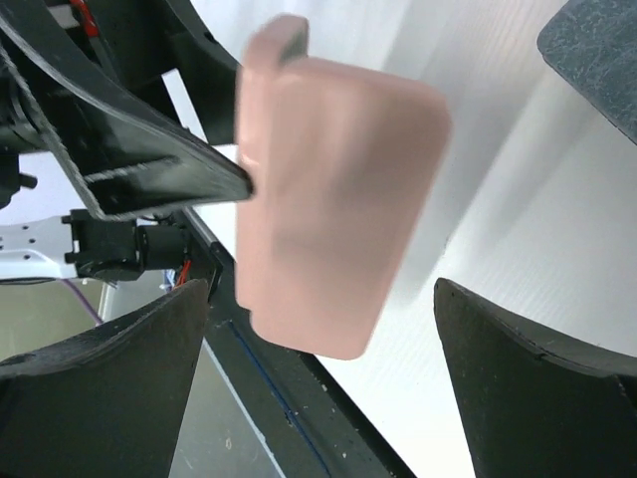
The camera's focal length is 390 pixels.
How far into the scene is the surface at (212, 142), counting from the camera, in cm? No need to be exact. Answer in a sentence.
The camera sees the surface at (212, 142) at a depth of 27cm.
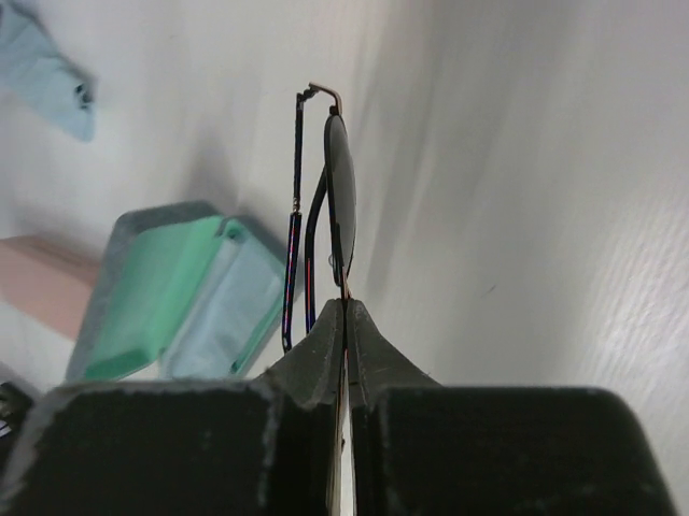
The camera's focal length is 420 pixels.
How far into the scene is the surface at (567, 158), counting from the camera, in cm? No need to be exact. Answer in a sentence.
The camera sees the surface at (567, 158) at a depth of 18cm.
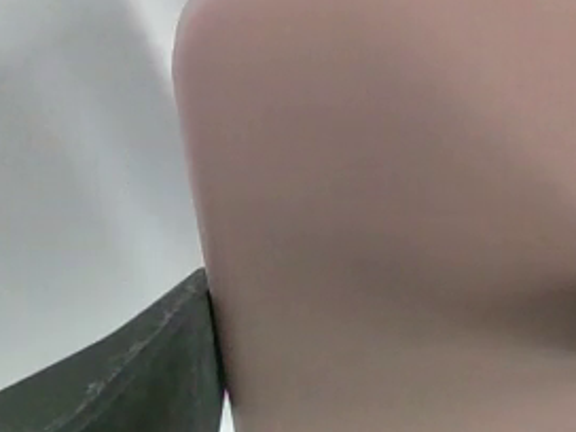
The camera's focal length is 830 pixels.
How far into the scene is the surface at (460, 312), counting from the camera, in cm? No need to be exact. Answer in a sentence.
The camera sees the surface at (460, 312) at a depth of 13cm.
